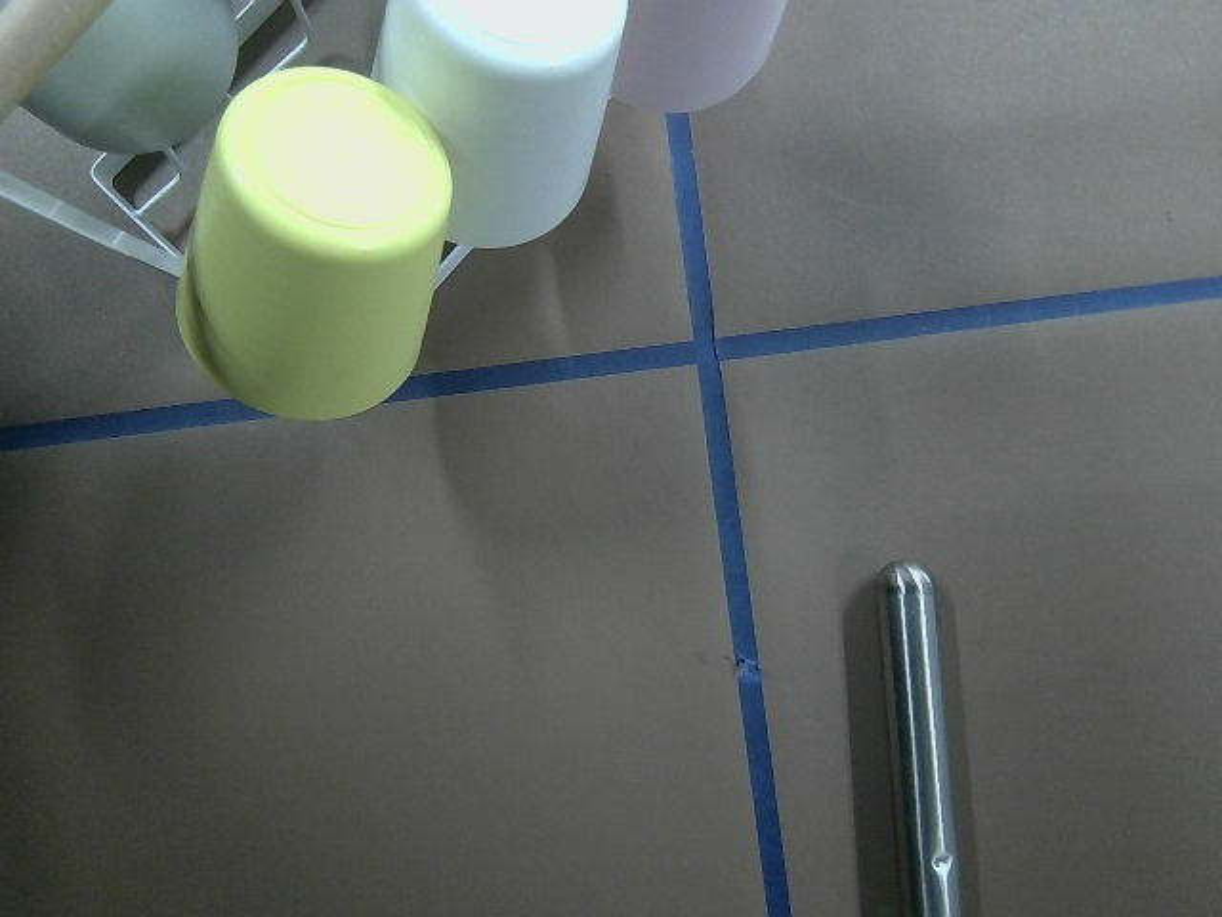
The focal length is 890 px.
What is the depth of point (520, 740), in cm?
36.8
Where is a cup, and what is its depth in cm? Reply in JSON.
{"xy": [325, 195], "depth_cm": 21.3}
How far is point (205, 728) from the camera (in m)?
0.363
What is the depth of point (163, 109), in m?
0.282
